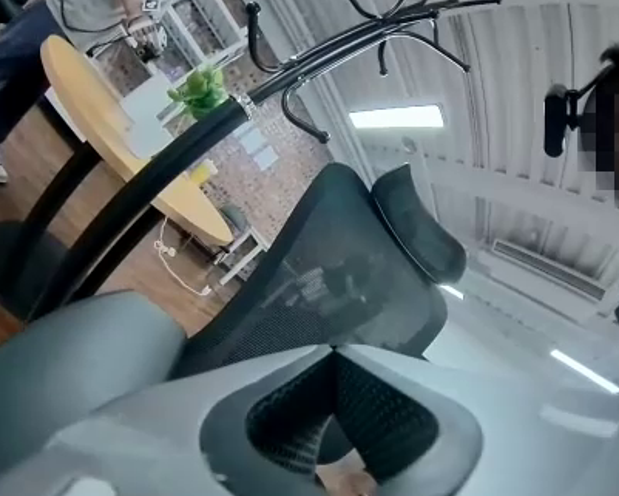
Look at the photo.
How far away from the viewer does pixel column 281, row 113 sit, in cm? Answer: approx. 272 cm
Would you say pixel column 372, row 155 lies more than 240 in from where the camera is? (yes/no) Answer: no
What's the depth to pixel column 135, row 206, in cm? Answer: approx. 31 cm
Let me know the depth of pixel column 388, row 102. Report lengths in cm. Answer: approx. 220 cm
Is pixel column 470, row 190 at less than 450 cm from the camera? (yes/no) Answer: yes
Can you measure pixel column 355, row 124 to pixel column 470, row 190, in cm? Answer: approx. 143 cm
